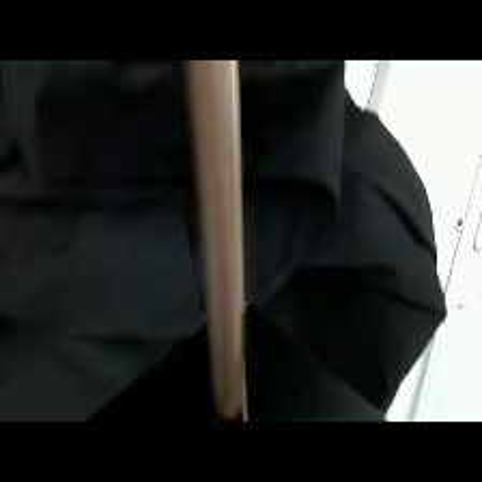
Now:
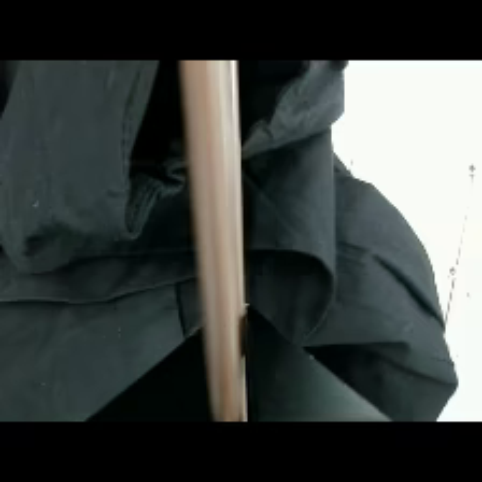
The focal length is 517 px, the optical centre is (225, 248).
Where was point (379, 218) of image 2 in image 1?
[382, 150]
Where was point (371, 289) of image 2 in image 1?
[368, 215]
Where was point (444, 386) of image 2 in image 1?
[433, 313]
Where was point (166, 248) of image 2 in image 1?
[180, 170]
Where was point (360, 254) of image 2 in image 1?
[360, 183]
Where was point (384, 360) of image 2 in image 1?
[378, 287]
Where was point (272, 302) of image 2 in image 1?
[275, 224]
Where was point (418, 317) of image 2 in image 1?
[412, 246]
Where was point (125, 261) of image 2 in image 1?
[142, 180]
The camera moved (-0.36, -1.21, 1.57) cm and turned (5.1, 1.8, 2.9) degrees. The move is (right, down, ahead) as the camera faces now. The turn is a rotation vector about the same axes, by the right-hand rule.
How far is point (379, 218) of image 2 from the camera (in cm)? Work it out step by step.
Match in image 1: (382, 150)
Lens distortion: small
Corrected for the turn = (382, 150) rotated by (-5.1, -1.8, -2.9) degrees = (359, 190)
Shift in y = 190 - 218 = -28 px
Pixels from centre = 190 - 248 = -58 px
Depth = (focal length · move down - pixels from centre · move ahead) / shift = (517 · (-1.21) - (-58) · 1.57) / (-28) = (-625.57 - (-91.06)) / (-28) = -534.51 / (-28) = 19.1 cm
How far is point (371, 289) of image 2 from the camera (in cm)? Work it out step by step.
Match in image 1: (368, 215)
Lens distortion: small
Corrected for the turn = (368, 215) rotated by (-5.1, -1.8, -2.9) degrees = (350, 254)
Shift in y = 254 - 289 = -35 px
Pixels from centre = 254 - 248 = 6 px
Depth = (focal length · move down - pixels from centre · move ahead) / shift = (517 · (-1.21) - 6 · 1.57) / (-35) = (-625.57 - 9.42) / (-35) = -634.99 / (-35) = 18.1 cm
